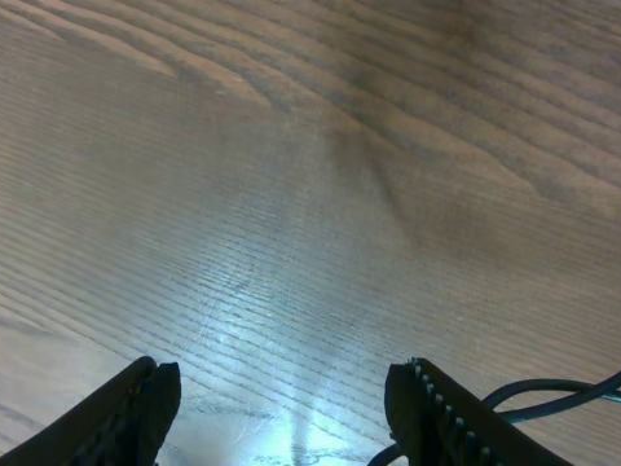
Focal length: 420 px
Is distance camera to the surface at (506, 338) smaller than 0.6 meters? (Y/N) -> Y
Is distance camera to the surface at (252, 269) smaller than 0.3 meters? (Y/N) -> Y
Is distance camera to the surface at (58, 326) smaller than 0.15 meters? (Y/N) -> N
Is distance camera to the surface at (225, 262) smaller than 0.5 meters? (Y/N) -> Y
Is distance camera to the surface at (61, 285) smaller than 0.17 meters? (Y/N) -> N
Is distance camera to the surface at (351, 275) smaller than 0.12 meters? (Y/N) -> N
